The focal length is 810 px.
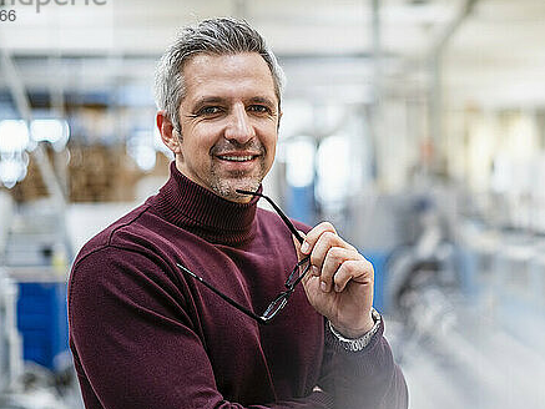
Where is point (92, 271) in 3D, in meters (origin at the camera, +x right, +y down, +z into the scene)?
(-0.17, 0.06, 0.77)

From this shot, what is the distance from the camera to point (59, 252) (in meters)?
3.75

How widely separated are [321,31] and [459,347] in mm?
1466

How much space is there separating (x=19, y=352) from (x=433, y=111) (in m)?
1.93

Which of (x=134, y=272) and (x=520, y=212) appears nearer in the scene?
(x=134, y=272)

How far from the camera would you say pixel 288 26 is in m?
2.87

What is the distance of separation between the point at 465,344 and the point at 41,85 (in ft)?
6.61

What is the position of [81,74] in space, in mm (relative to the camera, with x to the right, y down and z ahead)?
(-641, -438, 2754)

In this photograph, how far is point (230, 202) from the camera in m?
0.85

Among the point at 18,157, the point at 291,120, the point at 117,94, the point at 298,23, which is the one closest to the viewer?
the point at 291,120

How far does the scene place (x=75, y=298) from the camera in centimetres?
77

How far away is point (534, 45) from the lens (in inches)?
113

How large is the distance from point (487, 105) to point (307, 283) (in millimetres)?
2489

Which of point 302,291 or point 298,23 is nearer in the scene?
point 302,291

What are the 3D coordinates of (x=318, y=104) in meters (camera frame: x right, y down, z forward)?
(0.18, -0.40, 3.22)

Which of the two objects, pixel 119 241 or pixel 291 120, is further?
pixel 291 120

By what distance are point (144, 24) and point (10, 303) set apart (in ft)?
5.00

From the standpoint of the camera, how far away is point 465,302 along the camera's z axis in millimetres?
3644

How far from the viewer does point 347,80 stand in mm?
3599

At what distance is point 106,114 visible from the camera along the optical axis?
4723 mm

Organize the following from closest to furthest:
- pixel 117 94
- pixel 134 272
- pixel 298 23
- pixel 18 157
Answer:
pixel 134 272 < pixel 298 23 < pixel 117 94 < pixel 18 157

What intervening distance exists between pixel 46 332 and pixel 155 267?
319 cm

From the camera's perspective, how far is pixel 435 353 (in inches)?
142
